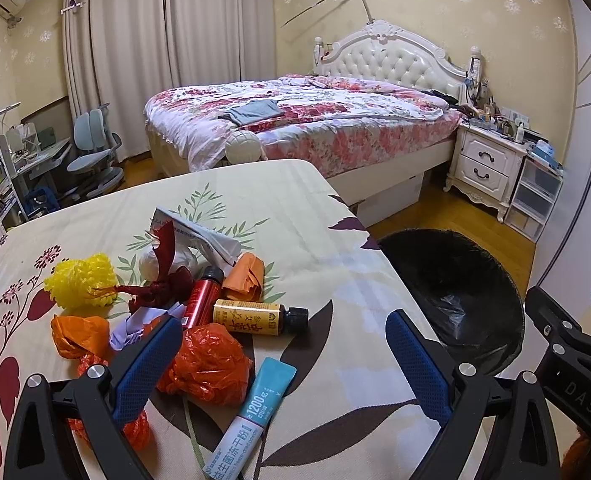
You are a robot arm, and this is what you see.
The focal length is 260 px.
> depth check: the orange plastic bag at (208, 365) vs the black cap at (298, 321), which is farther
black cap
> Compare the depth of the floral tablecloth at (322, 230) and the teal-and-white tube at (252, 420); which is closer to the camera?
teal-and-white tube
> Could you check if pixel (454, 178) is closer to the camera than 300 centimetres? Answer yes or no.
yes
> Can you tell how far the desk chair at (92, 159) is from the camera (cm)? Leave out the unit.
164.1
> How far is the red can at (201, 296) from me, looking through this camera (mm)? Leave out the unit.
186
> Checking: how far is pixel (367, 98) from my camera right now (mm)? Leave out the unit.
1240
